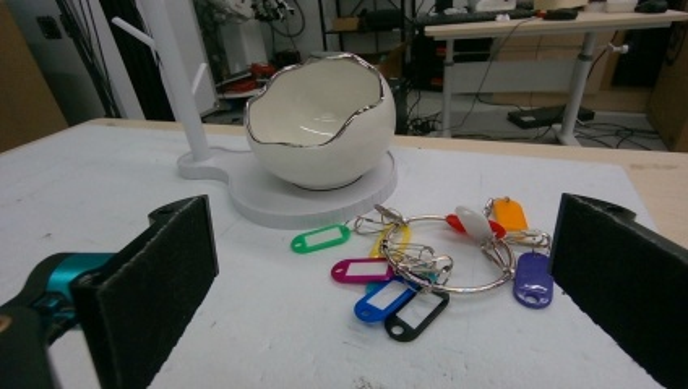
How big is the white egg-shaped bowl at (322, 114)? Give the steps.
Physical size ≈ 12.4 cm
Edges: (248, 143), (393, 106)
Apparent size = √((393 − 248)² + (143 − 106)²) = 150 px
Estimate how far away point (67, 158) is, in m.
0.489
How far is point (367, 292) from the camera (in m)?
0.227
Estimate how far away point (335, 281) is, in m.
0.241
